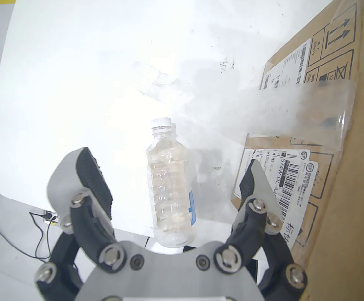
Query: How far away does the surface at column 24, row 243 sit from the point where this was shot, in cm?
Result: Roughly 88.2cm from the viewpoint.
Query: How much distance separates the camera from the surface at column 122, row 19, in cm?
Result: The camera is 24.2cm from the surface at column 122, row 19.
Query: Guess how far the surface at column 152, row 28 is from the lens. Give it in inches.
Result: Maybe 9.6in.
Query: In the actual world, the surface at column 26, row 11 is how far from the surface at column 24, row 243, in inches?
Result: The distance is about 52.8in.
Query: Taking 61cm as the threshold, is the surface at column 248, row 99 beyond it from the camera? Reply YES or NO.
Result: NO
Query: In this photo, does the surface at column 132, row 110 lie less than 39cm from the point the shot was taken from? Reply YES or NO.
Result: YES
